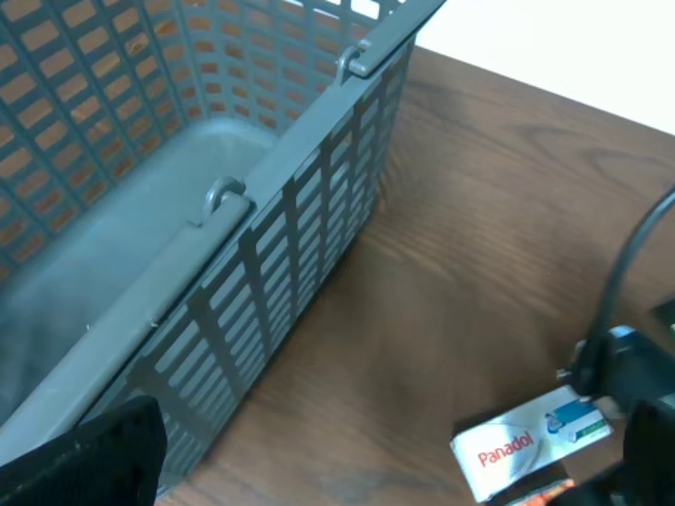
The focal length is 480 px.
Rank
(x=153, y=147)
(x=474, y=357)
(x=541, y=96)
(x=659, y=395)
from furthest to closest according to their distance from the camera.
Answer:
(x=541, y=96)
(x=153, y=147)
(x=474, y=357)
(x=659, y=395)

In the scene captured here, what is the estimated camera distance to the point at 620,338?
0.829ft

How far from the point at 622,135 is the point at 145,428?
0.675 metres

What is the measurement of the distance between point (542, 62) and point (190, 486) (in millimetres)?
637

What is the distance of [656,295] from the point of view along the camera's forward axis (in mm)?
468

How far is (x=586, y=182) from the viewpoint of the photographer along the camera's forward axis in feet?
1.812

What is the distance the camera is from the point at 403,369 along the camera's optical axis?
435 mm

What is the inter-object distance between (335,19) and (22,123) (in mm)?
253

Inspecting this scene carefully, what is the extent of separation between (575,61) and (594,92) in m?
0.052

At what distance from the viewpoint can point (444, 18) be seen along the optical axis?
654mm

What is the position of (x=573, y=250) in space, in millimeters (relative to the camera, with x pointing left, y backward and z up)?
(-259, -500, 2)

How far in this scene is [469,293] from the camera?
0.475 metres

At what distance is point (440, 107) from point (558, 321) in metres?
0.322

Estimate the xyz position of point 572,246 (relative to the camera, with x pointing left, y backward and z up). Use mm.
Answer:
(-258, -502, 7)

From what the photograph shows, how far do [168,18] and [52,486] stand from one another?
0.464 meters

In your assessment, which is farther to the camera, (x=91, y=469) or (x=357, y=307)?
(x=357, y=307)

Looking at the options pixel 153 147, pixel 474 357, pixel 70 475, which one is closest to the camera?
pixel 70 475

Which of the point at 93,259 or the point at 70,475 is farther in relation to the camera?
the point at 93,259

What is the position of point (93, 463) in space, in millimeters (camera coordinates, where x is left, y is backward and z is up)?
(38, -79, -33)

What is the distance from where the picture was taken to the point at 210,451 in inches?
15.82

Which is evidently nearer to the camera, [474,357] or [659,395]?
[659,395]

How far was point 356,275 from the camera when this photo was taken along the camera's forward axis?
19.22 inches

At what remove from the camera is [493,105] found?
2.054 feet
